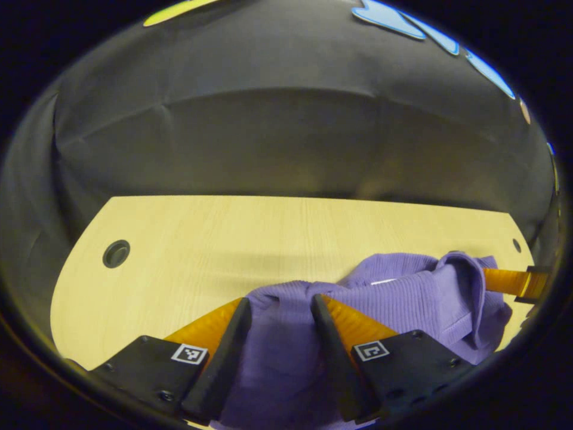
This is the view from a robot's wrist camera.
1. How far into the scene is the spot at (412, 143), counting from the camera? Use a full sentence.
The distance between the lens and the spot at (412, 143) is 24.5 centimeters.
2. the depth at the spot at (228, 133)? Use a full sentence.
The estimated depth of the spot at (228, 133) from the camera is 27.1 centimeters.
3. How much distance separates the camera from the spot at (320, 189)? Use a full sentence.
The picture puts the spot at (320, 189) at a depth of 33.4 centimeters.
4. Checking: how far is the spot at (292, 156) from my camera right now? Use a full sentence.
The estimated depth of the spot at (292, 156) from the camera is 29.3 centimeters.
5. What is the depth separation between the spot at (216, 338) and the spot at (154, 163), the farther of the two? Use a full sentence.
Measured from the camera, the spot at (154, 163) sits behind the spot at (216, 338) by 24.1 centimeters.
